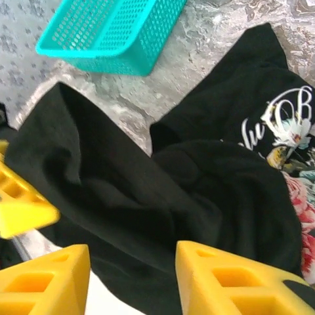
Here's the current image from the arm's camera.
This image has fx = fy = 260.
Prompt: Hey, is the pale printed graphic near [294, 121] within 40 cm of your fingertips right now?
Response: yes

